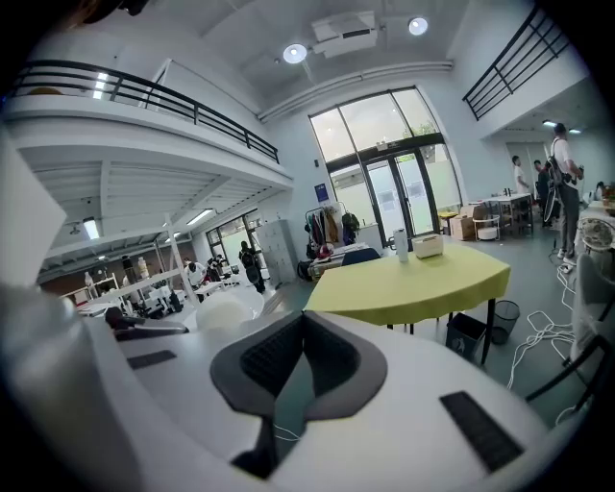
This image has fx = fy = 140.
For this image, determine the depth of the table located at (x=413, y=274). 2.4 feet
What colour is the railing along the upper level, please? Black.
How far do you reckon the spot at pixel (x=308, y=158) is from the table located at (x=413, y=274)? 13.0 feet
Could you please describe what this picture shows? A wide-angle view of a bright, high-ceilinged workspace with a covered table, glass doors, hanging clothes, an upper level with railings and several people in the background, seen past a gripper in the foreground.
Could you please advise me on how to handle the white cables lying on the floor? Gather them into loose coils without tugging, as they may be plugged in.
